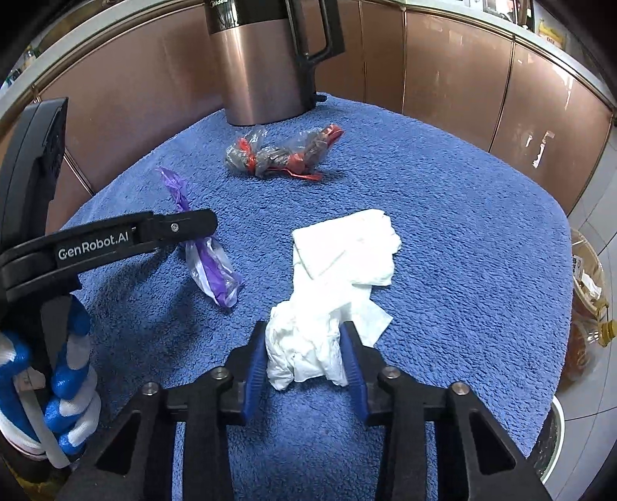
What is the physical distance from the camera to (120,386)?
4.55 inches

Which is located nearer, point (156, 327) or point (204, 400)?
point (204, 400)

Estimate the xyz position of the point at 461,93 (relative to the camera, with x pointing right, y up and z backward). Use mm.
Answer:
(614, 683, -579)

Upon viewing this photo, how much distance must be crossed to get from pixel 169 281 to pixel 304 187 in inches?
5.34

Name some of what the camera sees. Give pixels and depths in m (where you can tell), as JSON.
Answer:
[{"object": "crumpled white tissue", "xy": [339, 251], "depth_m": 0.144}, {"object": "blue-and-white glove", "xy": [73, 385]}, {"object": "copper-coloured kettle", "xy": [262, 66], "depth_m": 0.225}]

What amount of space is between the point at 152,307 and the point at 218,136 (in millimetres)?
263

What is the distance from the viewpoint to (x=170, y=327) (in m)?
0.138

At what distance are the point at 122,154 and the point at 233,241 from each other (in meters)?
0.390

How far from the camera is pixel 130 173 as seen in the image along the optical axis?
0.936 ft

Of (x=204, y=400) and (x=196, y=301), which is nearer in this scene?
(x=204, y=400)

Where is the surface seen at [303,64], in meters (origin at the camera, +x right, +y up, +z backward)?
(-0.002, 0.281, -0.238)

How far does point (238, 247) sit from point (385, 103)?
3.198ft

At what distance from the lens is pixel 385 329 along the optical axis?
123 millimetres

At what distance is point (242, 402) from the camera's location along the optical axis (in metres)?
0.066

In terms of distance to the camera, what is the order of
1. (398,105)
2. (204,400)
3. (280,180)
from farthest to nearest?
1. (398,105)
2. (280,180)
3. (204,400)

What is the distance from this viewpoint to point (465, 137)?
2.346 feet

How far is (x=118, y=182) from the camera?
0.277 metres

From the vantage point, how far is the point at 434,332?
0.386 feet
